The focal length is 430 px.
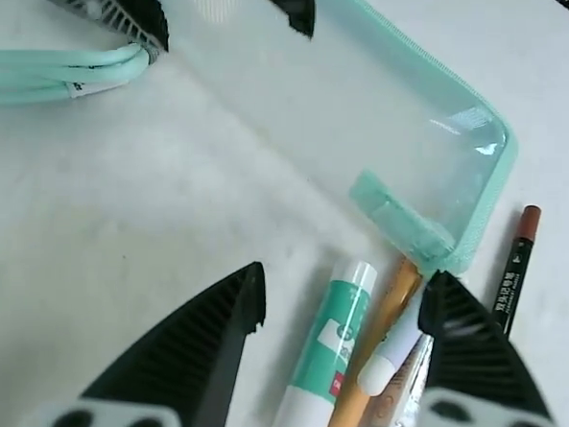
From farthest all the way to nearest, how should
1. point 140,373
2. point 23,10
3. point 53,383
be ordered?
point 23,10
point 53,383
point 140,373

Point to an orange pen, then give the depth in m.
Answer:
[353, 386], 0.181 m

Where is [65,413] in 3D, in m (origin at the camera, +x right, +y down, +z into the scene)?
(-0.037, 0.033, 0.073)

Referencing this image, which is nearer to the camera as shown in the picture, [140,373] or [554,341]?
[140,373]

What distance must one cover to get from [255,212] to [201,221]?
0.086 feet

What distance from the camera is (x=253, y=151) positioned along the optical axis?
0.726ft

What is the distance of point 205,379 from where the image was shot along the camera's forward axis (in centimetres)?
8.9

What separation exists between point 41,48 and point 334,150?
15.3 centimetres

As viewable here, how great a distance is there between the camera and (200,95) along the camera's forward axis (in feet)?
0.745

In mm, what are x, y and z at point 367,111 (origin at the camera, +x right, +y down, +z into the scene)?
(48, -59, 251)

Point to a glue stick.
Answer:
(326, 351)

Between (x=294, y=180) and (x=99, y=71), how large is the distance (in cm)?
10.4

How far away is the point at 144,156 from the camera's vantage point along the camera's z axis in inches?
8.06

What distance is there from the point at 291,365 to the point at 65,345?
0.089 meters

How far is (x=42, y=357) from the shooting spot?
0.163 metres

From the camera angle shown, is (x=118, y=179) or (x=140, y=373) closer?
(x=140, y=373)

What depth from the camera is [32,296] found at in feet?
0.555

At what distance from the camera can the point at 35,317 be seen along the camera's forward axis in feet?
0.547

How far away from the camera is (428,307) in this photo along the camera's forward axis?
4.59 inches
